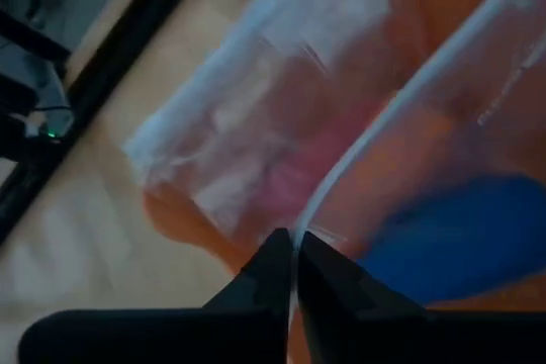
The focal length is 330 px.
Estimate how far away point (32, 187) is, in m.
0.500
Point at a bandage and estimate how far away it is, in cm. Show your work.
Pixel: (470, 238)
Opposite edges: (444, 192), (485, 291)
Size in pixels = sqrt((485 - 444)**2 + (291 - 192)**2) = 107 px
True size ~ 5.1 cm
Distance from the camera = focal length * true size / size in pixels = 330 * 5.1 / 107 = 15.7 cm
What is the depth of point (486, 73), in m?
0.159
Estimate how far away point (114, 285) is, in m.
0.360
